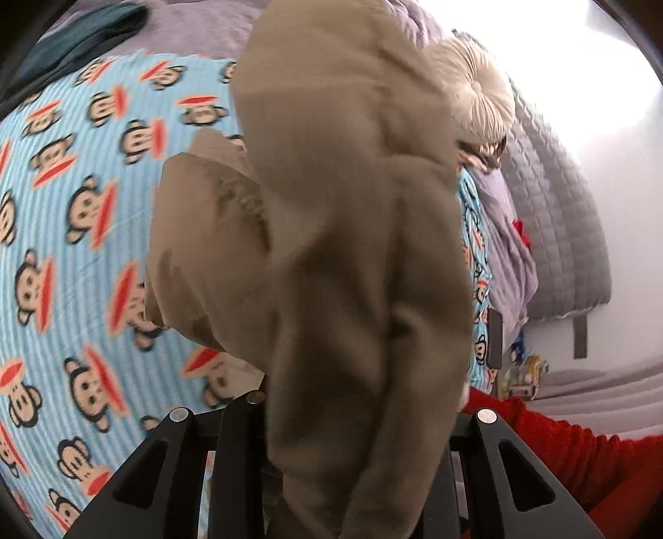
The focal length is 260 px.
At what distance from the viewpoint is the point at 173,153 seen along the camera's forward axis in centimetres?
25.4

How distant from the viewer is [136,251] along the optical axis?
21.6cm

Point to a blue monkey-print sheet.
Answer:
[75, 249]

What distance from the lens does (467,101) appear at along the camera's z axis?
0.513 meters

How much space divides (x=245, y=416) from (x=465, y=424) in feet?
0.229

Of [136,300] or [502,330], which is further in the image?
[502,330]

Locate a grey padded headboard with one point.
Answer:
(560, 232)

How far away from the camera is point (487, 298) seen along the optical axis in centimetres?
61.4

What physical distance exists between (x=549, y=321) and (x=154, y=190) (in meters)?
1.439

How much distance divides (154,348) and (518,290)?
3.132 feet

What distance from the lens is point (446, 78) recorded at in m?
0.482

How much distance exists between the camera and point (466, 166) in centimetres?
69.7

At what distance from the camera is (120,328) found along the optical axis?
7.50 inches

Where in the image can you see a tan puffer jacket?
(332,232)

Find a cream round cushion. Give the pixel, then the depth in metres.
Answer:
(477, 91), 0.511 metres

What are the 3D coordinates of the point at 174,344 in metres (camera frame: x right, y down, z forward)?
(-0.166, 0.065, 0.224)

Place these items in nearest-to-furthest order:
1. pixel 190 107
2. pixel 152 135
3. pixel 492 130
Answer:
pixel 152 135 < pixel 190 107 < pixel 492 130

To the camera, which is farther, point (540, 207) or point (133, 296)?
point (540, 207)

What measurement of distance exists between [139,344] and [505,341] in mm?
876

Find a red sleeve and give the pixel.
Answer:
(580, 456)

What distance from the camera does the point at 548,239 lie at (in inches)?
30.70

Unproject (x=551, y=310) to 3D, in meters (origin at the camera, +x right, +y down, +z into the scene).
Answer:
(0.972, 0.126, 0.827)
